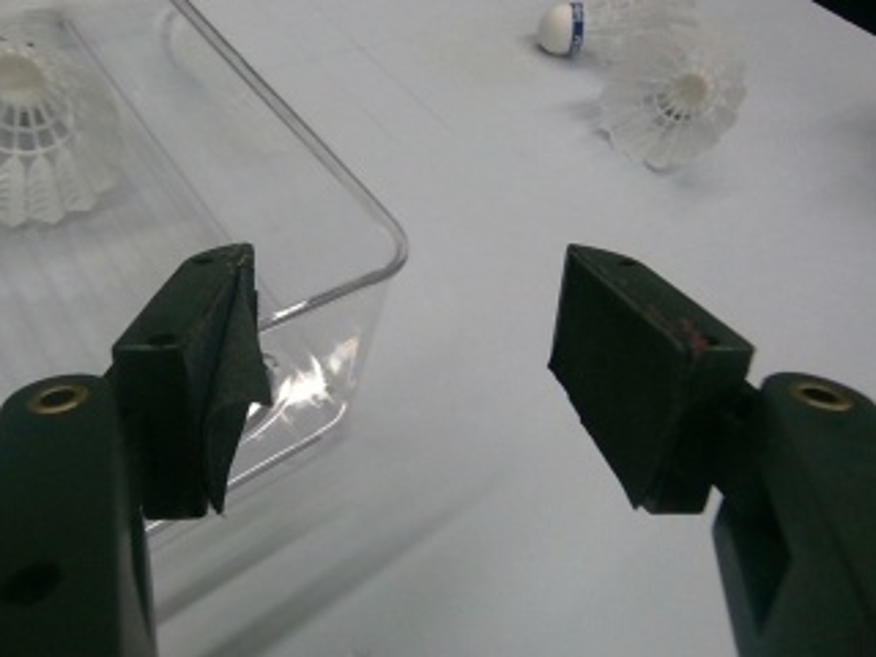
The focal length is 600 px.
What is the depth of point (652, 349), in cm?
8.4
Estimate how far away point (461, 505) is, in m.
0.18
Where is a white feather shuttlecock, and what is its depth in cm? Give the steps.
Location: (674, 91)
Edges: (610, 72), (735, 122)
Apparent size = sqrt((735 - 610)^2 + (122 - 72)^2) = 135 px
Physical size ≈ 6.5 cm
Depth = focal length * physical size / apparent size = 600 * 6.5 / 135 = 28.9 cm
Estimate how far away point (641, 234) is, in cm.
26.7
